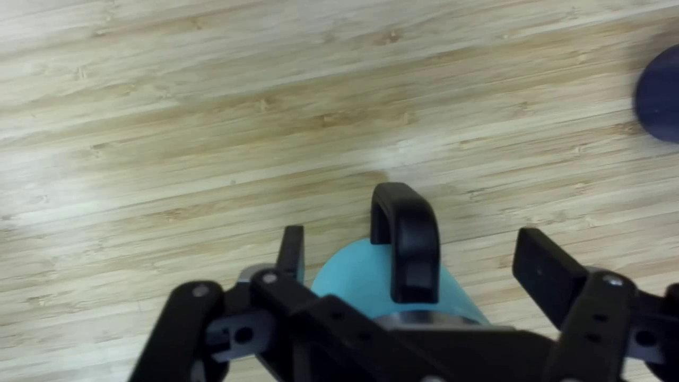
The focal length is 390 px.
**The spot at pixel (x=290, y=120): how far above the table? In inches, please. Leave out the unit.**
0.0

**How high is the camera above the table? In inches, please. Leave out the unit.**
9.3

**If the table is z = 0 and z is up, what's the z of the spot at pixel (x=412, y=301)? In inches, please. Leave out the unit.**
3.7

